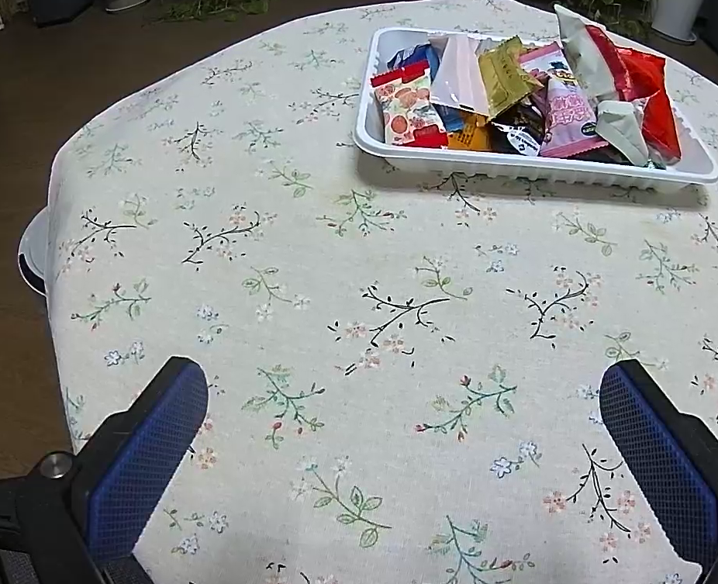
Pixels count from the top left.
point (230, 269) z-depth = 268 mm
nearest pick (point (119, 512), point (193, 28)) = point (119, 512)
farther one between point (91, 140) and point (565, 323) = point (91, 140)
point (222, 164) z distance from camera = 324 mm
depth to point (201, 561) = 173 mm
